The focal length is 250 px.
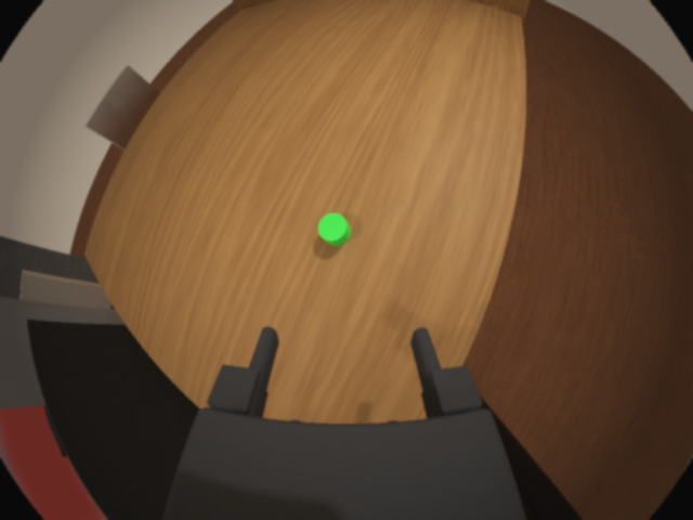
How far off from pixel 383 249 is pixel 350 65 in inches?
11.44

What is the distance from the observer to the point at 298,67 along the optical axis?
0.317 m

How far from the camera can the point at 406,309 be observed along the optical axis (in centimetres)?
22.1

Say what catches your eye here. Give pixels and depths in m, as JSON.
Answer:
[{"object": "cylinder", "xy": [335, 230], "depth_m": 0.227}]

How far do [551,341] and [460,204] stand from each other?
117.5 centimetres

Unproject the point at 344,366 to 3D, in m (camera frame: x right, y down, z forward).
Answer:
(-0.002, 0.103, 0.224)

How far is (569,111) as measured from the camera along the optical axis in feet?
3.272

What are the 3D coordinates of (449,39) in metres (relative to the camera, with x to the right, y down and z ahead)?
(0.172, -0.366, 0.270)

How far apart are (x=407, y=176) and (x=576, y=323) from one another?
131.4 cm

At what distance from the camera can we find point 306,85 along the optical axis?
302 millimetres

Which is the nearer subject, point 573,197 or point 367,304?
point 367,304

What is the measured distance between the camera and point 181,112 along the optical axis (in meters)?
0.377

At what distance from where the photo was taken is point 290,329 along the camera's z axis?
242 millimetres

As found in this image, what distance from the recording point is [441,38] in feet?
0.897

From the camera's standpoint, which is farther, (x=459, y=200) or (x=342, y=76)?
(x=342, y=76)

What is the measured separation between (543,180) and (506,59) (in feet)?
3.645

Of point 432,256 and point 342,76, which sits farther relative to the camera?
point 342,76

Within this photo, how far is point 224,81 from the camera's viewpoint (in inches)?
14.16
